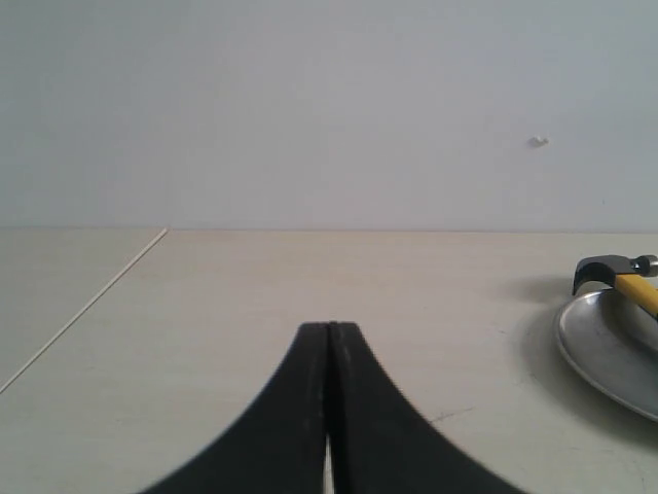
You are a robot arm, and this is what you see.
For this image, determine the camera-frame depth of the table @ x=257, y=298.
Close to 56.4 cm.
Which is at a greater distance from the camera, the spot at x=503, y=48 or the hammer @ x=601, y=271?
Probably the spot at x=503, y=48.
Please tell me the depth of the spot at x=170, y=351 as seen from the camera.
I'd estimate 48.8 cm.
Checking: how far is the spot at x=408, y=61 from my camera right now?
Looks like 60.0 cm.
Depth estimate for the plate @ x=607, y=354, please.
About 43.7 cm from the camera.
